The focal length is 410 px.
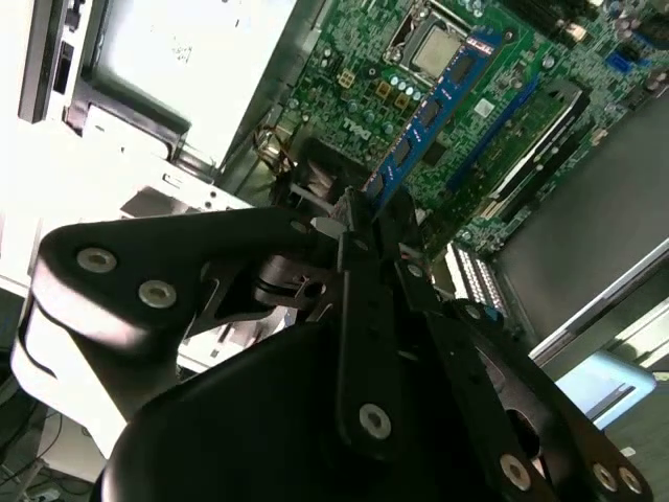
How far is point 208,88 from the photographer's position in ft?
0.69

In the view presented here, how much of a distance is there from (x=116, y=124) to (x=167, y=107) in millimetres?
27

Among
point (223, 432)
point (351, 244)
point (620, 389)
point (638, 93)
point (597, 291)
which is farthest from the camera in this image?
point (620, 389)

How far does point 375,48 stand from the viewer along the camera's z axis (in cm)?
32.3

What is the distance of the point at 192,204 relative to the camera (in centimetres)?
23.1

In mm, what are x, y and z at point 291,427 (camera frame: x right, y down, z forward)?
(-7, 28, 65)

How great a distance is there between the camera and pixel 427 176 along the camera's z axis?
37.5 centimetres

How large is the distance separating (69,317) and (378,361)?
54mm

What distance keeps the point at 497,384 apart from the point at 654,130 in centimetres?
30.0

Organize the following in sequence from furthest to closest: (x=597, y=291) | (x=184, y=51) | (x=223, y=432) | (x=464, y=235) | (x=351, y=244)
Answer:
(x=464, y=235) > (x=597, y=291) > (x=184, y=51) > (x=351, y=244) > (x=223, y=432)

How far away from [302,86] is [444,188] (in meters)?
0.15

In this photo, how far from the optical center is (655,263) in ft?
0.76

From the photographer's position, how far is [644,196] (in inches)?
10.86

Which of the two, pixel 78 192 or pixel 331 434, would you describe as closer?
pixel 331 434

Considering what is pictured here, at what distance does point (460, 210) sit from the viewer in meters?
0.33

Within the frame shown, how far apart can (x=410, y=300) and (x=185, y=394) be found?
0.207 ft

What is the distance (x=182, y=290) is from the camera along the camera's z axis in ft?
0.25

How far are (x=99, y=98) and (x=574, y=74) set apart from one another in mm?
333

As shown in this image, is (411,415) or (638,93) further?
(638,93)

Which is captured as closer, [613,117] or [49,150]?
[613,117]

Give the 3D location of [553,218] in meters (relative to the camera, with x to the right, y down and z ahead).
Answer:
(0.191, -0.026, 0.356)

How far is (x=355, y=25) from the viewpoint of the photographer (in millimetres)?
316

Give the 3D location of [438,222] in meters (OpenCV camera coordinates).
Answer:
(0.091, -0.023, 0.357)
